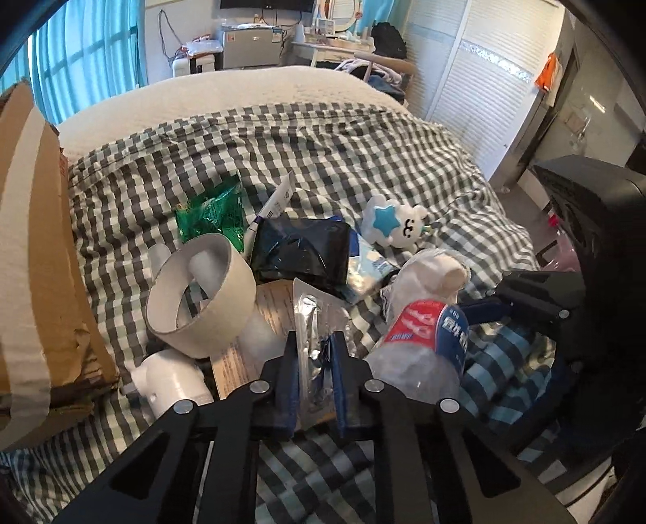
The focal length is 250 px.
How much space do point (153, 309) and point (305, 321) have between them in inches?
4.32

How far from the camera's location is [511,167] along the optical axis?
4.817 feet

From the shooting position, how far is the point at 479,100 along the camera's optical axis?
1234 mm

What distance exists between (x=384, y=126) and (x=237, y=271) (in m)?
0.27

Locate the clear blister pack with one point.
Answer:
[313, 322]

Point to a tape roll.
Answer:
(201, 298)

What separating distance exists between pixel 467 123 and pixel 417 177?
6.491 feet

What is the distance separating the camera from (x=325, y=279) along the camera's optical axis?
0.16m

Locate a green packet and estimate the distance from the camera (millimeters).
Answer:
(210,213), 178 millimeters

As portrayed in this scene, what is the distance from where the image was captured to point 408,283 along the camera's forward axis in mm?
159

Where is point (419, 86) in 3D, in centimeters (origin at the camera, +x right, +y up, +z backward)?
(98.6, 178.3, -165.7)

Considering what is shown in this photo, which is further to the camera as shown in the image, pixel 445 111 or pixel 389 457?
pixel 445 111

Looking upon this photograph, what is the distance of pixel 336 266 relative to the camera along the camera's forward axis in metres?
0.17

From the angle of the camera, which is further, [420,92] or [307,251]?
[420,92]

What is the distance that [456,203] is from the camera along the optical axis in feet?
0.87

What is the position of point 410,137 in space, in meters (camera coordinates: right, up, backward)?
(0.131, 0.188, -0.281)

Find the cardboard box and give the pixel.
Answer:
(36, 250)

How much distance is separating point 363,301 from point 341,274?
4.1 centimetres

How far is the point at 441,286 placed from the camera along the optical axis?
0.15 meters

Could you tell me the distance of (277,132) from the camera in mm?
232

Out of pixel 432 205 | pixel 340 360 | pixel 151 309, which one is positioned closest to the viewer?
pixel 340 360

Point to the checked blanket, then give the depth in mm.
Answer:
(323, 161), 259 mm
